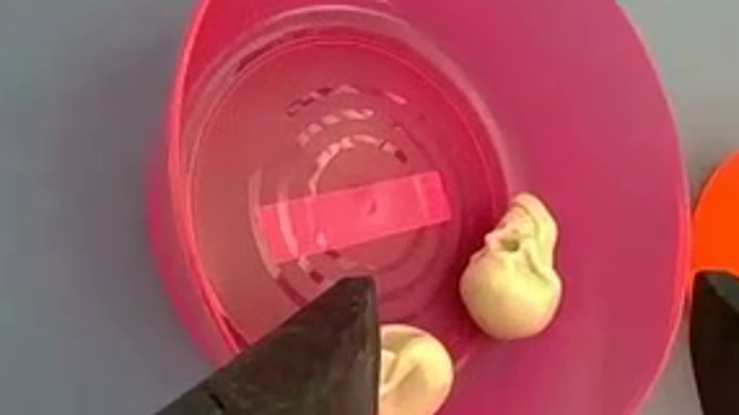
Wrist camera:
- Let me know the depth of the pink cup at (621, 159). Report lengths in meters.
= 0.197
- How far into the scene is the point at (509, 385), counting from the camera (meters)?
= 0.187
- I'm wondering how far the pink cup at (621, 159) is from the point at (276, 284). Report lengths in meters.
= 0.085
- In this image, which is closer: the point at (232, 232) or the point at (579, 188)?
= point at (232, 232)
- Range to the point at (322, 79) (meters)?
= 0.192
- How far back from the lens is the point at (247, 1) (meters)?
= 0.175
